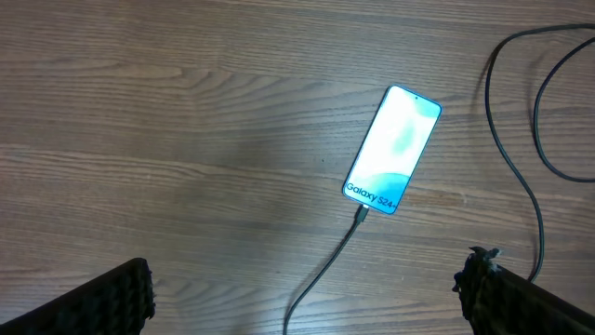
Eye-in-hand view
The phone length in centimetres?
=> Roughly 15.7 centimetres.
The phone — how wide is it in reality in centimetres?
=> 7.4 centimetres
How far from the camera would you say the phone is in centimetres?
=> 39.0 centimetres from the camera.
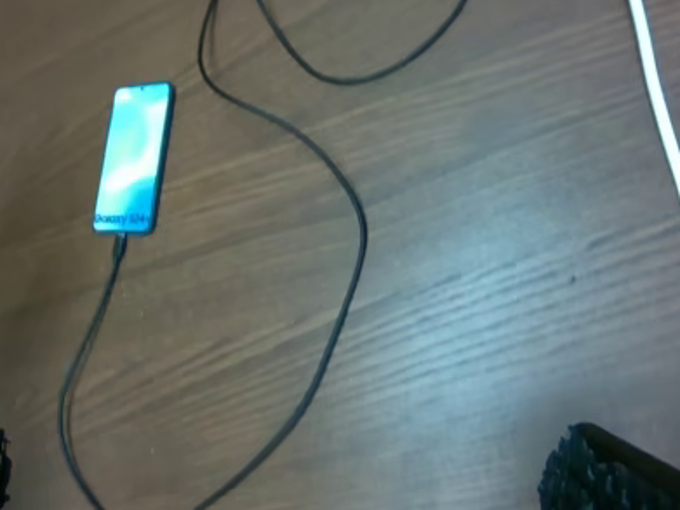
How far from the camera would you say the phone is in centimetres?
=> 56.3 centimetres from the camera.
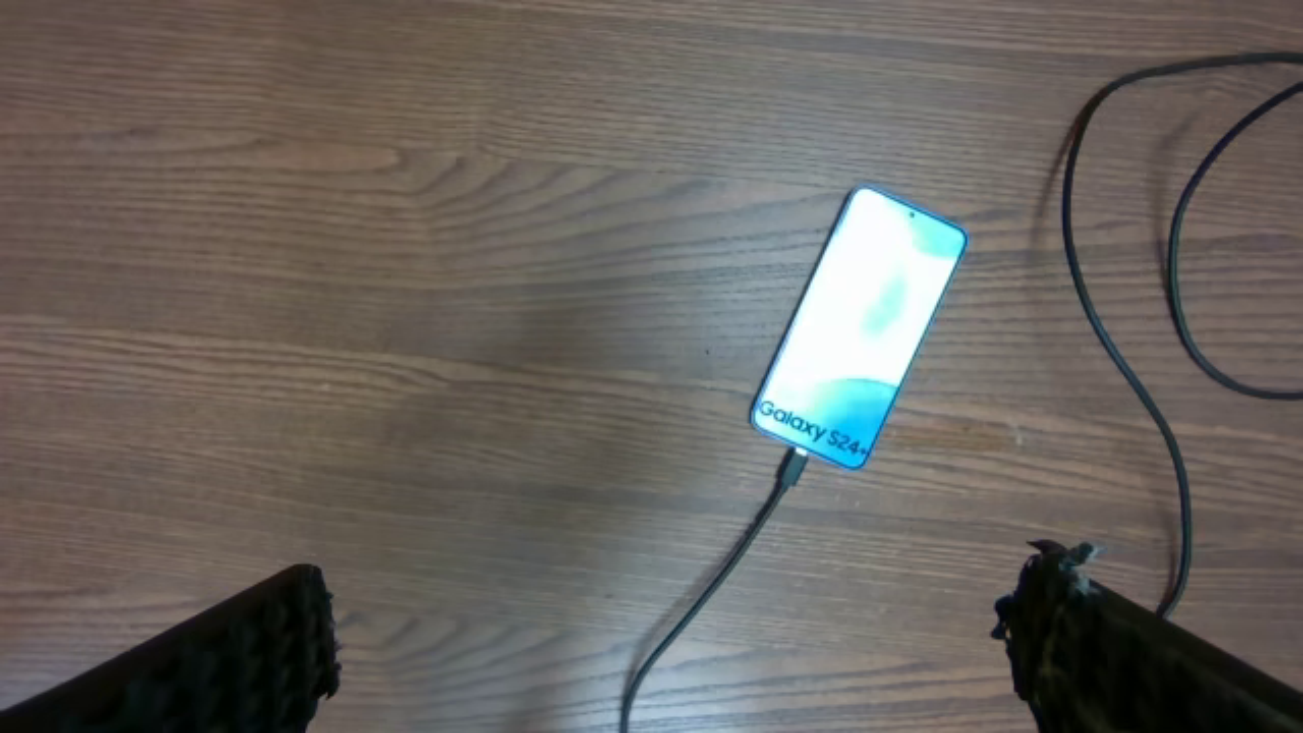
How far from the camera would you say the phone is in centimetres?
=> 39.0 centimetres from the camera.
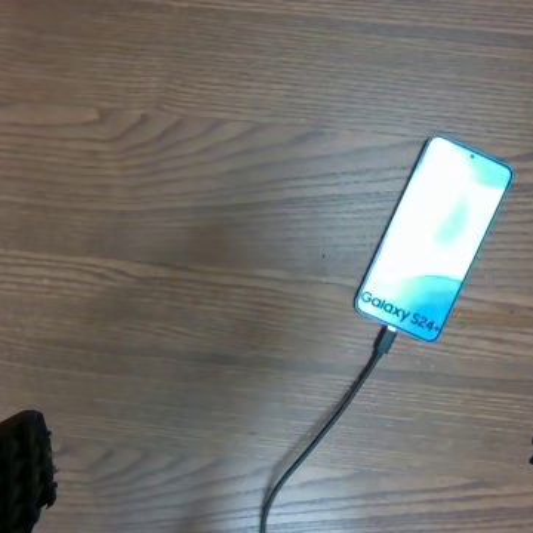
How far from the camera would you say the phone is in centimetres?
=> 38.9 centimetres from the camera.
